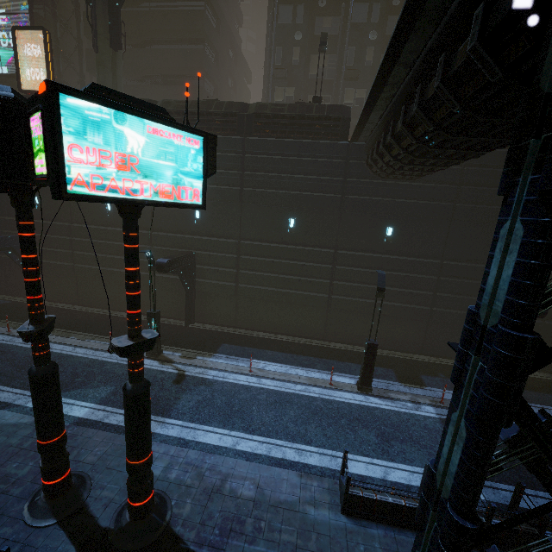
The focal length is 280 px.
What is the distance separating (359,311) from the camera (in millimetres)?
17094

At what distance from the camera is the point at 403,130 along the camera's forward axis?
8.22m

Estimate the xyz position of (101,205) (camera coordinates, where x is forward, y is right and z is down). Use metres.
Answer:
(18.44, -11.67, -4.70)

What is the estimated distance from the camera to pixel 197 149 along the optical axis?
5.49 metres

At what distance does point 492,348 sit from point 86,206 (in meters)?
22.4

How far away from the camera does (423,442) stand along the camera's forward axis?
10.3 metres

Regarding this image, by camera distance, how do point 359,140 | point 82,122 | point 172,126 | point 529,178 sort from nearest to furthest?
point 529,178, point 82,122, point 172,126, point 359,140

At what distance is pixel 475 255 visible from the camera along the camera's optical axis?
1554 cm

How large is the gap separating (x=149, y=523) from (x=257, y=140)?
54.7 feet

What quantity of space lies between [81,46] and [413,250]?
36476 mm

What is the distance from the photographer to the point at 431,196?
1505 centimetres

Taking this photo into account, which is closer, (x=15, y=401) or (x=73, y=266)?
(x=15, y=401)

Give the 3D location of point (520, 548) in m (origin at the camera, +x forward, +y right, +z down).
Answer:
(5.16, 4.57, 5.10)

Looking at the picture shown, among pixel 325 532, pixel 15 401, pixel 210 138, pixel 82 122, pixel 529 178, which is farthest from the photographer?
pixel 15 401

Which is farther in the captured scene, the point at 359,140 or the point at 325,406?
the point at 359,140

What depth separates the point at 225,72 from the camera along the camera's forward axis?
30625 millimetres

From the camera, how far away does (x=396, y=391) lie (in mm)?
13312

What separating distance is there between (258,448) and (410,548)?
4797mm

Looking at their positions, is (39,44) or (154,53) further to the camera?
(39,44)

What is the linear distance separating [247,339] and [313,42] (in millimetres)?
25802

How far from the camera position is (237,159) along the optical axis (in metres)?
16.2

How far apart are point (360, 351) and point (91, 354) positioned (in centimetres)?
1490

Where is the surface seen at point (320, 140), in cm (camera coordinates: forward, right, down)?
(1570, 253, -773)
